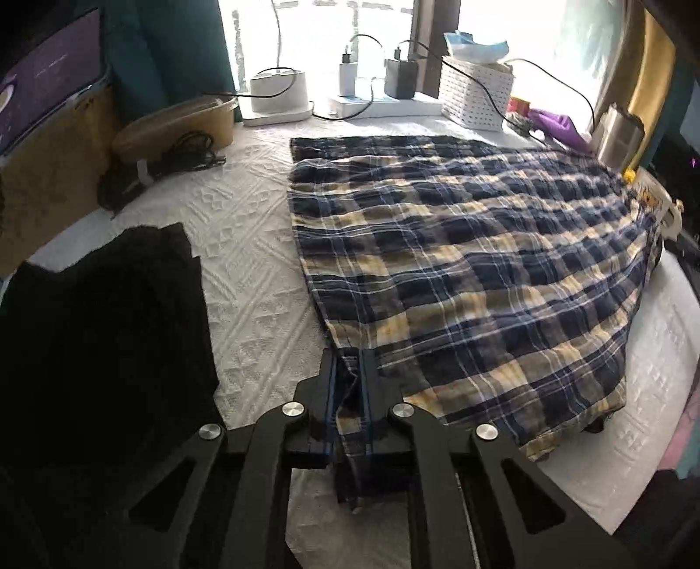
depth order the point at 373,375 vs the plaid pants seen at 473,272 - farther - The plaid pants seen at 473,272.
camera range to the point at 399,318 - 132 millimetres.
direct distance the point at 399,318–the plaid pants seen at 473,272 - 55 millimetres.
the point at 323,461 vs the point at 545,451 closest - The point at 323,461.
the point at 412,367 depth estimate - 118 millimetres.
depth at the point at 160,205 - 194 millimetres.
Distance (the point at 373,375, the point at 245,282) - 96 millimetres.
